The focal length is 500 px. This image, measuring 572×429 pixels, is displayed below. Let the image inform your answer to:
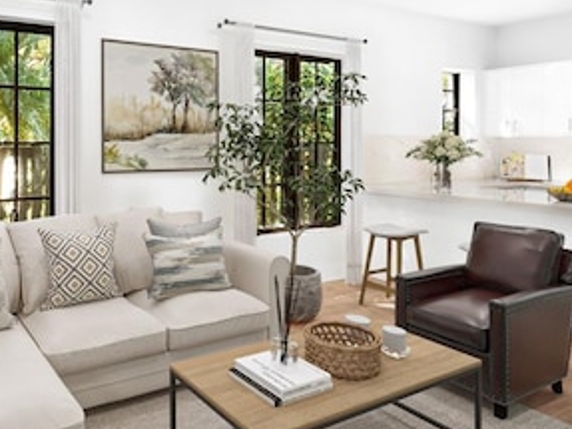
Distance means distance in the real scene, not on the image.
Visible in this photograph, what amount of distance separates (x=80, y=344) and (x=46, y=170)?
1.50 metres

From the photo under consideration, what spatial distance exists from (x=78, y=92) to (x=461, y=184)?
4486mm

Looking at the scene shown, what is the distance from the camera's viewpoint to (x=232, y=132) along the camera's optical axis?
3564 millimetres

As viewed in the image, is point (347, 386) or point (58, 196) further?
point (58, 196)

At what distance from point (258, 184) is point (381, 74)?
223 cm

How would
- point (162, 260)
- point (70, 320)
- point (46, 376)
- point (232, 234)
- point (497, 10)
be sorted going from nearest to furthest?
point (46, 376)
point (70, 320)
point (162, 260)
point (232, 234)
point (497, 10)

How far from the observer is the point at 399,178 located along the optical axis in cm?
562

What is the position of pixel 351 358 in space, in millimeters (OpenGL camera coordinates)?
(207, -521, -2083)

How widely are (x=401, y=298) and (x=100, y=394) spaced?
1742 millimetres

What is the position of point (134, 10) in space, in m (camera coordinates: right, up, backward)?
(-1.13, 1.53, -3.47)

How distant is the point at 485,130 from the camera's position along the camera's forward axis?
6.61 meters

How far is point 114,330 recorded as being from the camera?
2.46m

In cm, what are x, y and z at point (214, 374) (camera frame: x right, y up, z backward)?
(-31, -63, -208)

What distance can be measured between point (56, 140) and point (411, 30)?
13.2ft

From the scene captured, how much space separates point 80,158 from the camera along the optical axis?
3.25m

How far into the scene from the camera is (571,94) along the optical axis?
600cm

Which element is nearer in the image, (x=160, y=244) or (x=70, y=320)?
(x=70, y=320)

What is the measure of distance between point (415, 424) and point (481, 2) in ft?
14.0

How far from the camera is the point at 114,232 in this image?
2.98m

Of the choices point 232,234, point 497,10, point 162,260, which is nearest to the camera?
point 162,260

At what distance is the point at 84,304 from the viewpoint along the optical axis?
2710 mm

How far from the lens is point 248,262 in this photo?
3265mm

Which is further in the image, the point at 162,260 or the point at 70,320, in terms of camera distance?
the point at 162,260
